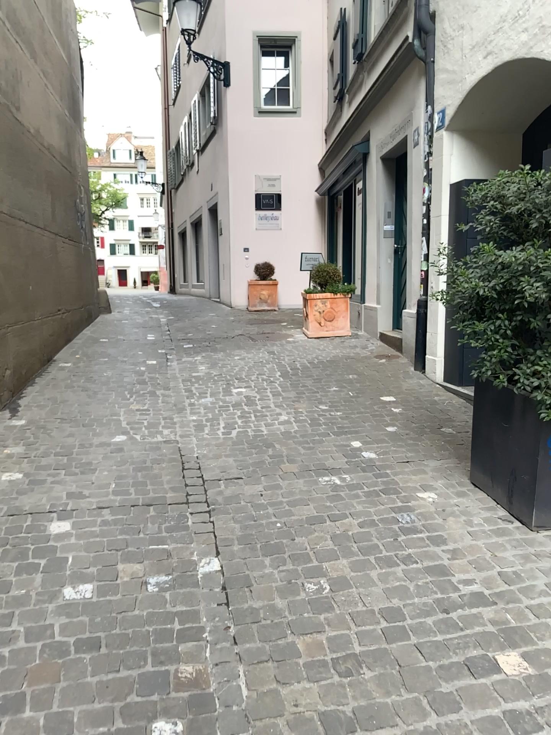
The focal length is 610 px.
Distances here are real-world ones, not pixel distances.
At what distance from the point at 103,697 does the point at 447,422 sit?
3.05 m

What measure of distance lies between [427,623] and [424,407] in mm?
2604

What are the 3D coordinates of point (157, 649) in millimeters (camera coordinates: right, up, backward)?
(-390, -970, -2049)

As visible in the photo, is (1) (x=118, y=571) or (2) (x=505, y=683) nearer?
(2) (x=505, y=683)

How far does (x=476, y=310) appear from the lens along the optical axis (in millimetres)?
3016

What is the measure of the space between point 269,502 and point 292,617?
0.93 meters

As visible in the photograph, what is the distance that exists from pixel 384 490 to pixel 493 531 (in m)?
0.62

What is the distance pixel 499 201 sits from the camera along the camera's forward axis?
114 inches

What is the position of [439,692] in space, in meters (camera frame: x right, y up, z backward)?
(0.50, -1.00, -1.85)

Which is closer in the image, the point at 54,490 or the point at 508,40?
the point at 54,490

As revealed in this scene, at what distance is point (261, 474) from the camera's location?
348 centimetres

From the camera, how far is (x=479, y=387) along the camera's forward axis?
303 cm

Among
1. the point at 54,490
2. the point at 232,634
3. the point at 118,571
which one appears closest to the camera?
the point at 232,634

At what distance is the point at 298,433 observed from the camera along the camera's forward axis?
4.12 meters

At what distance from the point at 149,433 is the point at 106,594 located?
6.07 ft

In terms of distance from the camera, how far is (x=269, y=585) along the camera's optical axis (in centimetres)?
240

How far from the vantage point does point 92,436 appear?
403 centimetres

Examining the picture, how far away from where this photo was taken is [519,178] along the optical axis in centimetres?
270

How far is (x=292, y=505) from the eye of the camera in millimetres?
3074

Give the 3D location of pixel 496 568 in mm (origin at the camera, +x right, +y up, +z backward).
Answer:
(889, -837, -2447)

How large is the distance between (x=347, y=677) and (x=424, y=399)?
10.4 ft

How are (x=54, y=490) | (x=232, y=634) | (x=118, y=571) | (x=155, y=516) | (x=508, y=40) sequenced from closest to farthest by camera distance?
(x=232, y=634), (x=118, y=571), (x=155, y=516), (x=54, y=490), (x=508, y=40)
